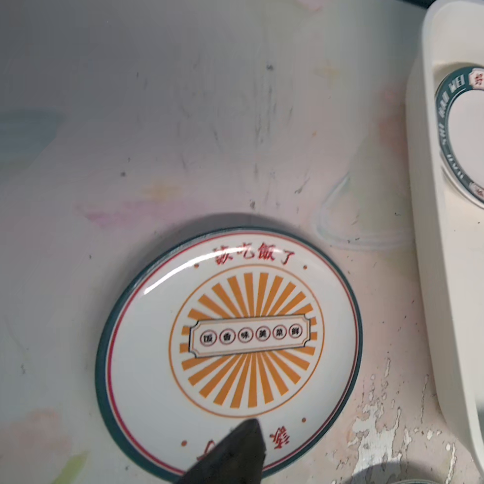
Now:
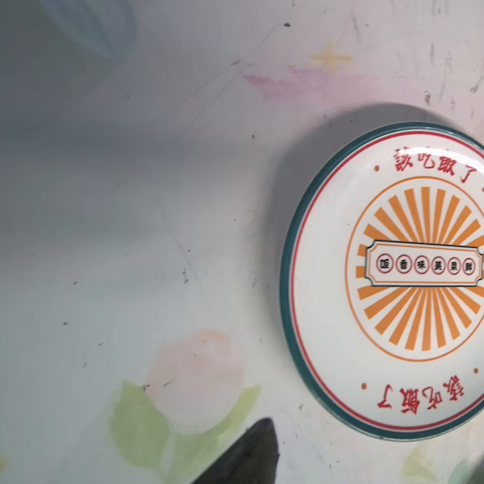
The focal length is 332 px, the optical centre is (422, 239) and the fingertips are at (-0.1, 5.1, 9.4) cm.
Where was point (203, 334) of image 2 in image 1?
[36, 413]
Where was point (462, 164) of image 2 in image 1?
[281, 250]
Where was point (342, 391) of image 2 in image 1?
[160, 451]
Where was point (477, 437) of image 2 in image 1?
[317, 483]
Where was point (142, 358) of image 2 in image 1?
out of view
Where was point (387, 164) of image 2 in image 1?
[206, 261]
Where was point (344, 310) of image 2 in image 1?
[167, 381]
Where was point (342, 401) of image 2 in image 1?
[159, 459]
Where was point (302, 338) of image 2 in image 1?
[118, 411]
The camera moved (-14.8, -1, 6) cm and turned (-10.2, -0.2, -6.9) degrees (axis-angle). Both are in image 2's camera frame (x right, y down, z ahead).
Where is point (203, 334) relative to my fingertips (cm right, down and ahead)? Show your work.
In image 1: (36, 413)
Lens distortion: small
Corrected for the turn = (36, 413) rotated by (10.2, 0.2, 6.9) degrees = (48, 300)
Shift in x = 48 - 203 = -155 px
Pixels from centre = 48 - 422 = -374 px
Depth = (focal length * move right - pixels from centre * move ahead) / shift = (332 * (-14.8) - (-374) * 6) / (-155) = (-4913.6 - (-2244)) / (-155) = -2669.6 / (-155) = 17.2 cm
Right of the camera ~ -11.3 cm
Down from the camera ~ 4.5 cm
Offset = (right, down, depth) - fingertips = (-11.3, 4.5, 17.2) - (-0.1, 5.1, 9.4) = (-11.2, -0.6, 7.8) cm
Between the fingers? no
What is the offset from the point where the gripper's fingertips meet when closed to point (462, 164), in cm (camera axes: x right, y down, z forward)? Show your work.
In image 1: (281, 250)
Lens distortion: small
Corrected for the turn = (281, 250) rotated by (10.2, 0.2, 6.9) degrees = (284, 173)
Shift in x = 284 - 462 = -178 px
Pixels from centre = 284 - 422 = -138 px
Depth = (focal length * move right - pixels from centre * move ahead) / shift = (332 * (-14.8) - (-138) * 6) / (-178) = (-4913.6 - (-828)) / (-178) = -4085.6 / (-178) = 23.0 cm
Right of the camera ~ 2.8 cm
Down from the camera ~ -4.9 cm
Offset = (right, down, depth) - fingertips = (2.8, -4.9, 23.0) - (-0.1, 5.1, 9.4) = (2.9, -10.0, 13.6) cm
Between the fingers? no
